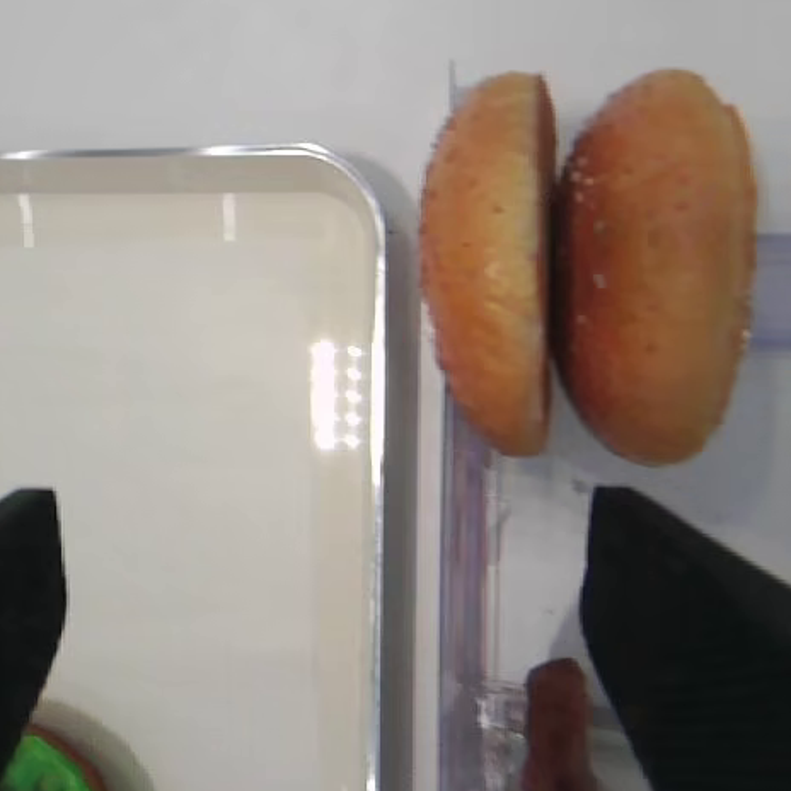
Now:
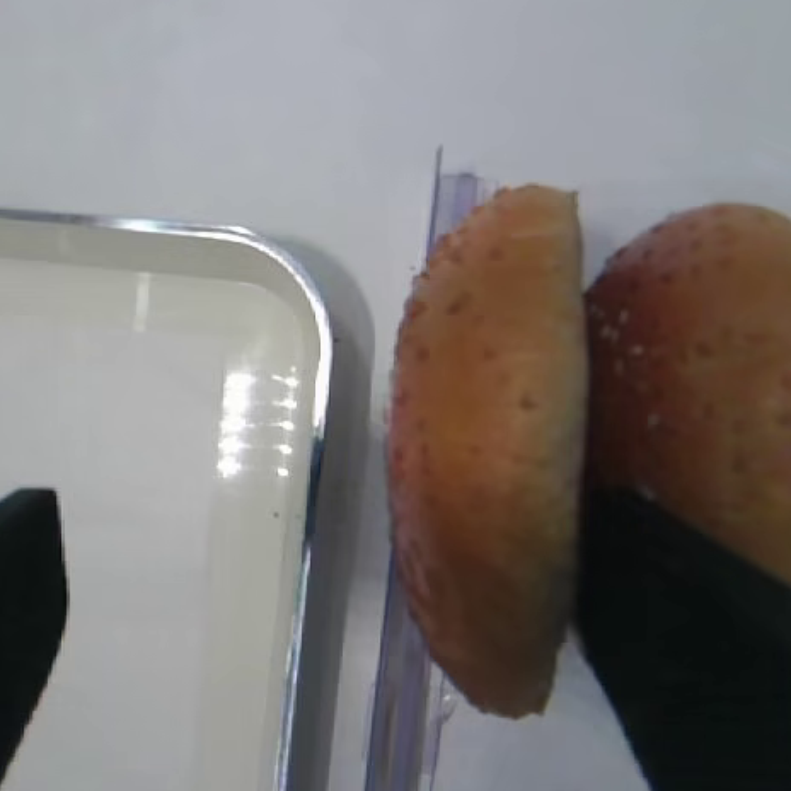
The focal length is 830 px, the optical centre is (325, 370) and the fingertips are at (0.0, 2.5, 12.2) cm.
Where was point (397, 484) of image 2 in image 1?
[425, 289]
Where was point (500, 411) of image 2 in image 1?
[482, 217]
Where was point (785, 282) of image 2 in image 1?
[681, 114]
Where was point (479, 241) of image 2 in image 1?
[466, 111]
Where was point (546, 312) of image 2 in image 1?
[510, 151]
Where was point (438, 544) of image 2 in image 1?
[452, 315]
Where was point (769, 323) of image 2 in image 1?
[671, 144]
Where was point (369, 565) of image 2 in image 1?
[430, 406]
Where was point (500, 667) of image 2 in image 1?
[505, 403]
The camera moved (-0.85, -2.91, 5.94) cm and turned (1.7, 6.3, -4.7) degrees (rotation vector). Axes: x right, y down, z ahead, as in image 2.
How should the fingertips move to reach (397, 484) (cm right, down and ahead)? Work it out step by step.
Same point in image 1: (425, 289)
Lens distortion: small
Without the rotation = (425, 289) rotated by (-1.7, -6.3, 4.7) degrees = (338, 319)
Shift in y = 319 − 484 = -165 px
Pixels from centre = 319 − 370 = -51 px
Depth = (focal length × move down − pixels from centre × move ahead) / shift = (830 × (-2.91) − (-51) × 5.94) / (-165) = (-2415.3 − (-302.94)) / (-165) = -2112.36 / (-165) = 12.8 cm
Right of the camera = (x − centre x) × depth / focal length = (397 − 325) × 12.8 / 830 = 1.1 cm
Down from the camera = (y − centre y) × depth / focal length = (484 − 370) × 12.8 / 830 = 1.8 cm
From the fingertips = (right, down, depth) − fingertips = (1.1, 1.8, 12.8) − (0.0, 2.5, 12.2) = (1.1, -0.7, 0.6) cm
Would closing now pinch that exact spot? maybe
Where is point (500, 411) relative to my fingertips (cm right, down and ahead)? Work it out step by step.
Same point in image 1: (482, 217)
Lens distortion: small
Without the rotation = (482, 217) rotated by (-1.7, -6.3, 4.7) degrees = (399, 254)
Shift in y = 254 − 411 = -157 px
Pixels from centre = 254 − 370 = -116 px
Depth = (focal length × move down − pixels from centre × move ahead) / shift = (830 × (-2.91) − (-116) × 5.94) / (-157) = (-2415.3 − (-689.04)) / (-157) = -1726.26 / (-157) = 11.0 cm
Right of the camera = (x − centre x) × depth / focal length = (500 − 325) × 11.0 / 830 = 2.3 cm
Down from the camera = (y − centre y) × depth / focal length = (411 − 370) × 11.0 / 830 = 0.5 cm
From the fingertips = (right, down, depth) − fingertips = (2.3, 0.5, 11.0) − (0.0, 2.5, 12.2) = (2.3, -2.0, -1.2) cm
Would closing now pinch that exact spot? no
